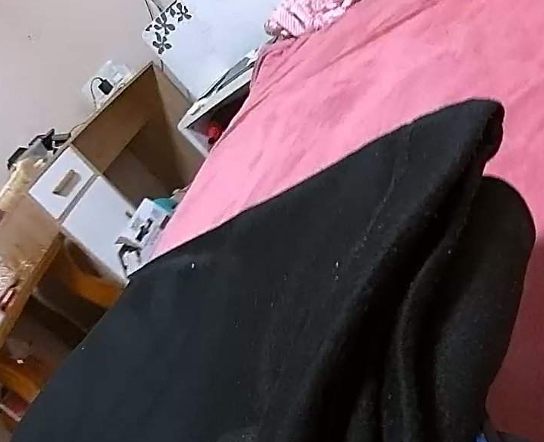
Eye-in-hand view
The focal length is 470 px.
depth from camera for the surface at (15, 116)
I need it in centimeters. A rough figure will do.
203
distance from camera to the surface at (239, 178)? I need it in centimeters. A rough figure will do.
65
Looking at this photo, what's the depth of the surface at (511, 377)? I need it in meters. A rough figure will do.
0.19
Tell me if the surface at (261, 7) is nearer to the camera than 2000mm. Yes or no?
yes
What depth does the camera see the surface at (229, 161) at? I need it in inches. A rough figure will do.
30
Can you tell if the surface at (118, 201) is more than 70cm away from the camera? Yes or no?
yes
